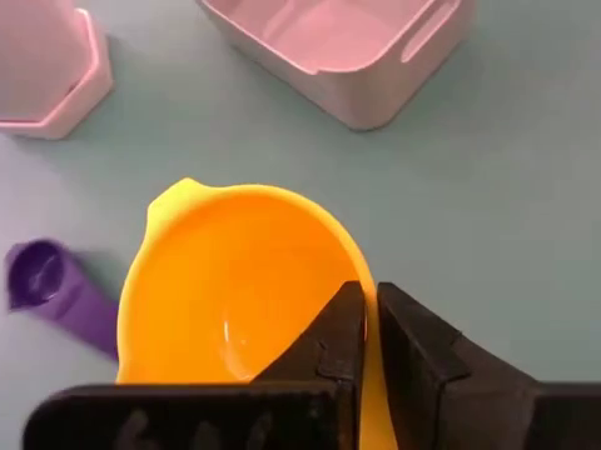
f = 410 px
Q: From where this photo was taken, how far away is the spot at pixel (x=554, y=370) (centimetres)? Leave out the unit.
A: 21.6
Q: How distant is the spot at pixel (x=420, y=125) from the spot at pixel (x=214, y=215) (centimetres)? Leave out the unit.
A: 20.2
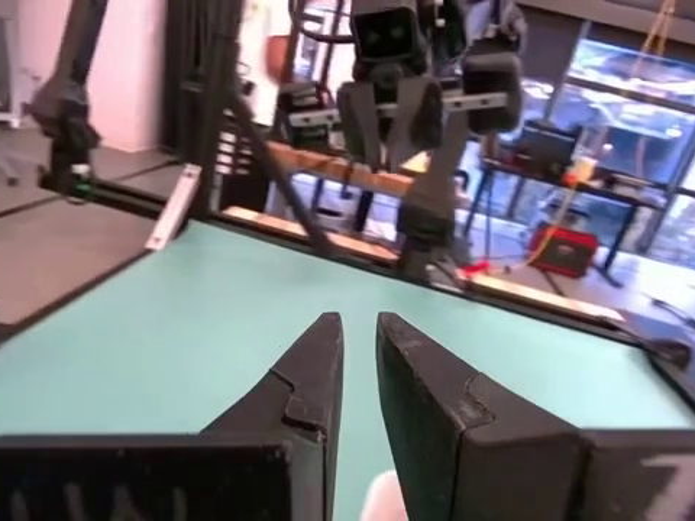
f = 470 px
Q: From where this photo was taken, how far away is the spot at pixel (x=640, y=164) (centimetres)? Leave out the unit.
A: 420.5
Q: How distant is the spot at pixel (x=537, y=209) from the spot at pixel (x=640, y=164) (centimetres)? Leave out the unit.
A: 97.2
